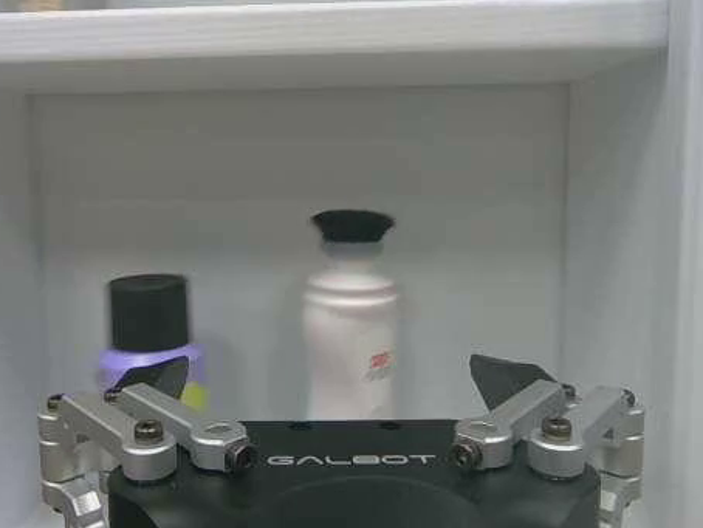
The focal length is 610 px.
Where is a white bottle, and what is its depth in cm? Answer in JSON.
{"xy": [350, 301], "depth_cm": 23.6}
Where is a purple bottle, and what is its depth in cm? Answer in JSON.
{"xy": [154, 298], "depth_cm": 22.9}
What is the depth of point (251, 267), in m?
0.287
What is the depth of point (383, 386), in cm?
24.5
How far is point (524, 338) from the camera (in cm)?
28.4
